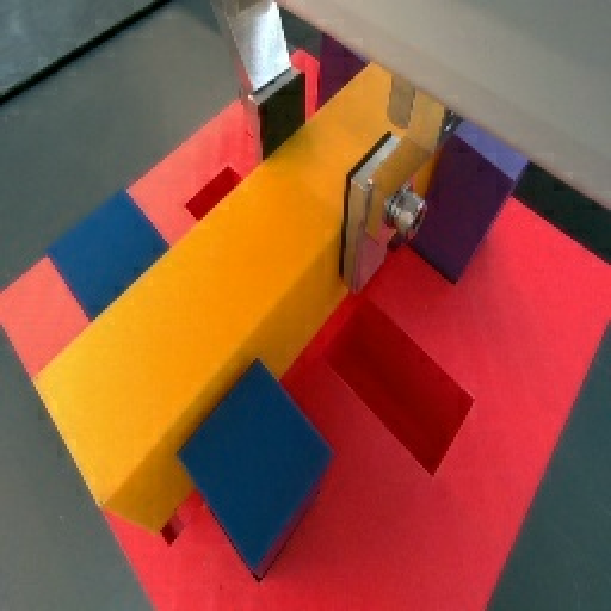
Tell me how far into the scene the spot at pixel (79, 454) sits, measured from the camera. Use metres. 0.090
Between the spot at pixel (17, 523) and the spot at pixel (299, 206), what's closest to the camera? spot at pixel (299, 206)
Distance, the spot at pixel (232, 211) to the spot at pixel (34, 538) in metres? 0.176
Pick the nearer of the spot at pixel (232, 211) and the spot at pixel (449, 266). spot at pixel (232, 211)
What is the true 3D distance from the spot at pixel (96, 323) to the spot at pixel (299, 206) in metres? 0.067
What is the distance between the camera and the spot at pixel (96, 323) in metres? 0.104
